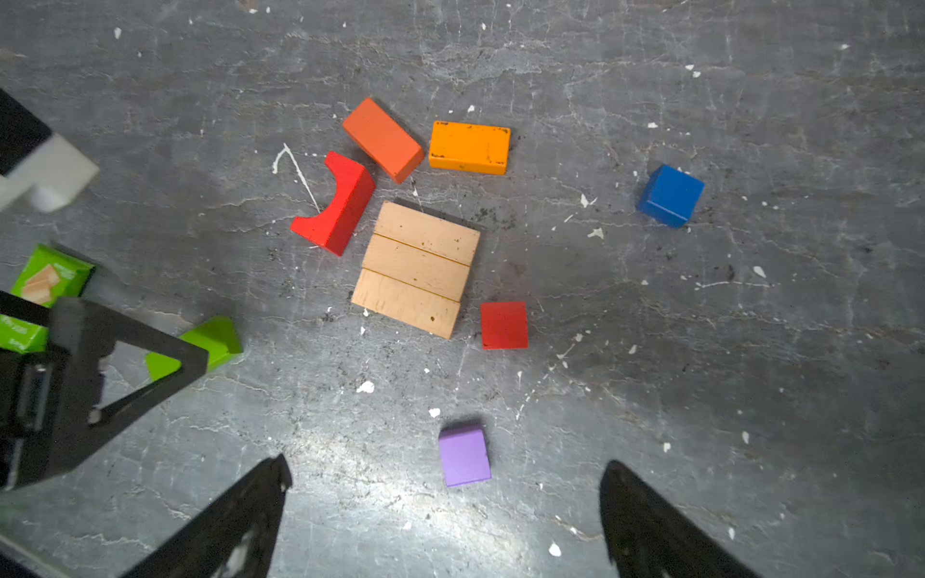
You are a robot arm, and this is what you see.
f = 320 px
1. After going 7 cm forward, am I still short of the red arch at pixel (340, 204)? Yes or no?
yes
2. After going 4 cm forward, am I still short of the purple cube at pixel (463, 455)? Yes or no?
yes
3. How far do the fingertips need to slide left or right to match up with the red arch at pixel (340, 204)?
Around 7 cm to the left.
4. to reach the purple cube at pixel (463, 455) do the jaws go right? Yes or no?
yes
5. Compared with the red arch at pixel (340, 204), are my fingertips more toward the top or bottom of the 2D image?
The fingertips are closer to the bottom edge than the red arch at pixel (340, 204).
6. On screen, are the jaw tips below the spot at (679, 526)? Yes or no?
No.
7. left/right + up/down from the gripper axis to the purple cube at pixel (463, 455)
Move the gripper 2 cm to the right and 10 cm down.
